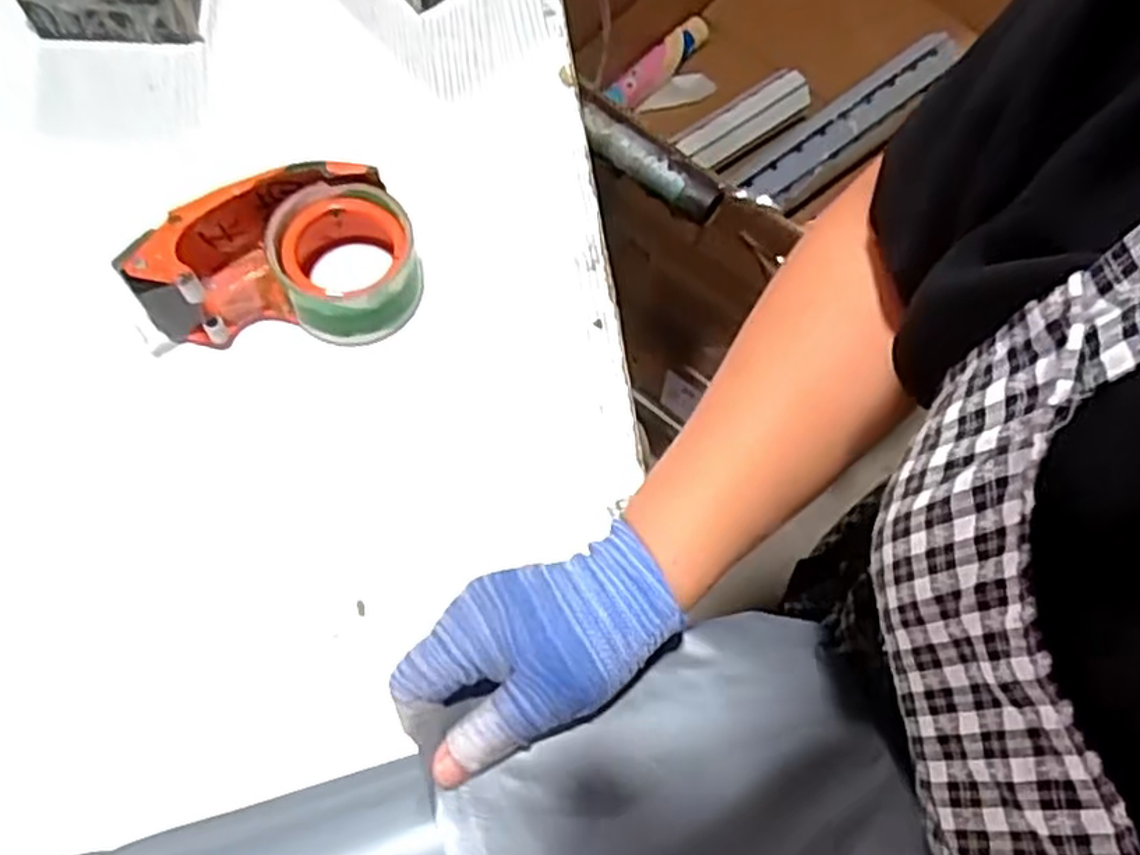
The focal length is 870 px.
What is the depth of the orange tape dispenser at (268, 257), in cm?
50.8
